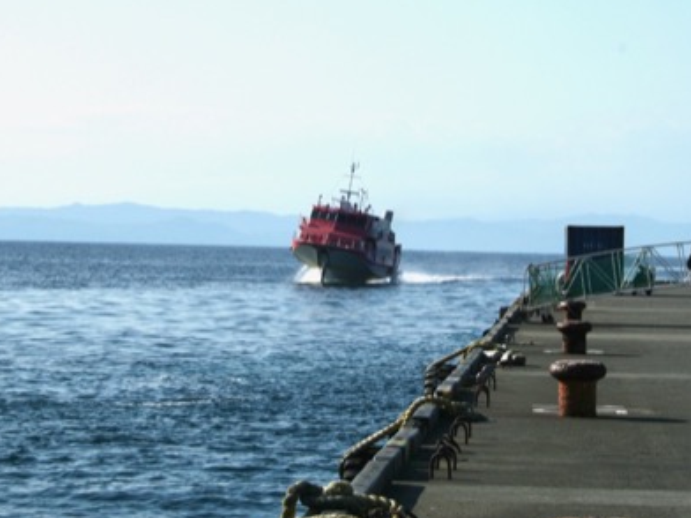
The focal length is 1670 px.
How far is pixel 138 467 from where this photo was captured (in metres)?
21.3

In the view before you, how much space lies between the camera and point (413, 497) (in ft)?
40.9

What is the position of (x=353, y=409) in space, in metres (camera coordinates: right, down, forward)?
(0.13, 2.53, 28.06)

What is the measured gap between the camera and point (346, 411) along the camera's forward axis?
2778 cm

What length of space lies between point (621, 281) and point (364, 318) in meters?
22.6

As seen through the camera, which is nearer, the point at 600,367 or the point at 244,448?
the point at 600,367

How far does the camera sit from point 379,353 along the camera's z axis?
43789mm

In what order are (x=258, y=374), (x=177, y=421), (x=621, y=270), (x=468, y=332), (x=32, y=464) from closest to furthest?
1. (x=32, y=464)
2. (x=177, y=421)
3. (x=258, y=374)
4. (x=621, y=270)
5. (x=468, y=332)

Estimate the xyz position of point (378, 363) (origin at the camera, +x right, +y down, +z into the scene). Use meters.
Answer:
(0.77, 2.49, 39.63)

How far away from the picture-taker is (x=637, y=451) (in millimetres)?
15006

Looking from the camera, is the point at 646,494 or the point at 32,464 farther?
the point at 32,464

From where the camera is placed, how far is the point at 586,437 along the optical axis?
15.9m

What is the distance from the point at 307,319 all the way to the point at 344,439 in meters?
40.9

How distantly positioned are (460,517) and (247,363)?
1115 inches

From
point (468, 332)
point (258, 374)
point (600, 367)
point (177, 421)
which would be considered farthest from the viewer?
point (468, 332)

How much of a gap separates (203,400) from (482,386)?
37.2 ft

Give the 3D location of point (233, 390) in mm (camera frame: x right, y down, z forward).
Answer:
(-2151, 2523, 32103)

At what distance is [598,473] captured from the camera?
538 inches

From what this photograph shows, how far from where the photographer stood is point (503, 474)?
44.7ft

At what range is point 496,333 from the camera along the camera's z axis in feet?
99.7

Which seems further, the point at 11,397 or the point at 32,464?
the point at 11,397

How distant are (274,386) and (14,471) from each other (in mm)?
12127

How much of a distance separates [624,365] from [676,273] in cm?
2682
